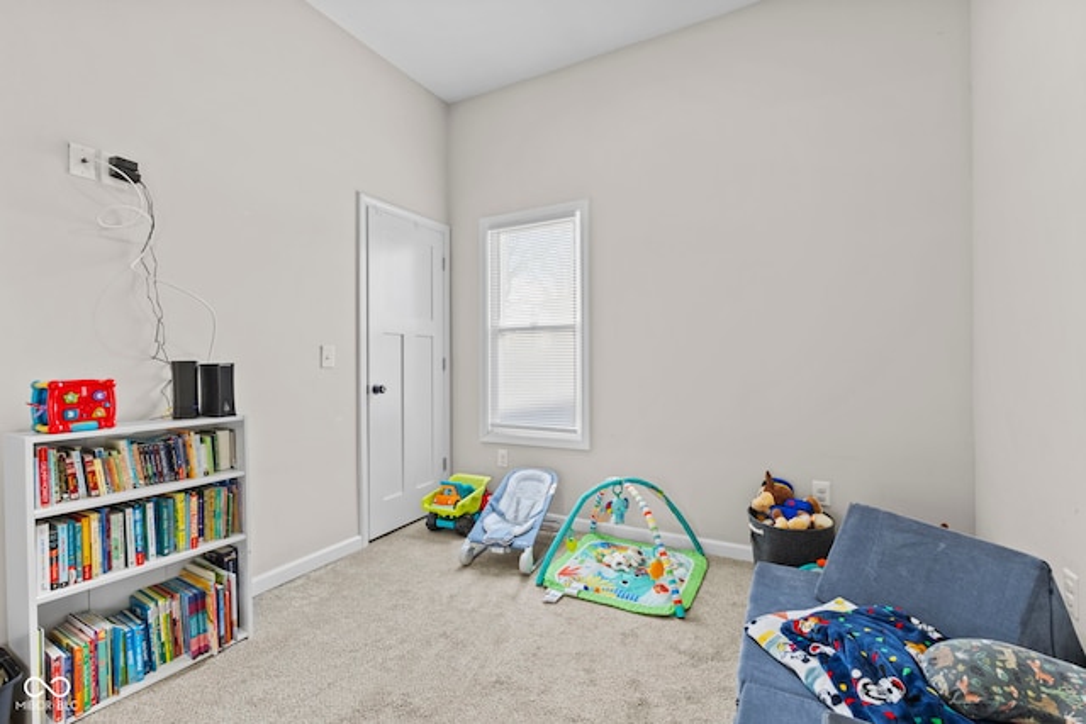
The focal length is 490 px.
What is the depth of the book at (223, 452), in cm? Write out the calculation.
Edges: (223, 429), (225, 470)
True size ≈ 16.8 cm
Apparent size = sqrt((225 - 223)^2 + (470 - 429)^2) = 41 px
Depth = focal length * true size / apparent size = 490 * 16.8 / 41 = 200.8 cm
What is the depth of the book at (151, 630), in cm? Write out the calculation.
Edges: (137, 591), (161, 663)
True size ≈ 27.5 cm
Apparent size = sqrt((161 - 137)^2 + (663 - 591)^2) = 76 px
Depth = focal length * true size / apparent size = 490 * 27.5 / 76 = 177.3 cm
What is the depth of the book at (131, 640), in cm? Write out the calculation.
Edges: (124, 610), (142, 679)
True size ≈ 24.9 cm
Apparent size = sqrt((142 - 124)^2 + (679 - 610)^2) = 71 px
Depth = focal length * true size / apparent size = 490 * 24.9 / 71 = 171.8 cm
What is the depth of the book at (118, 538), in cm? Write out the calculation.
Edges: (117, 508), (119, 570)
True size ≈ 21.3 cm
Apparent size = sqrt((119 - 117)^2 + (570 - 508)^2) = 62 px
Depth = focal length * true size / apparent size = 490 * 21.3 / 62 = 168.3 cm
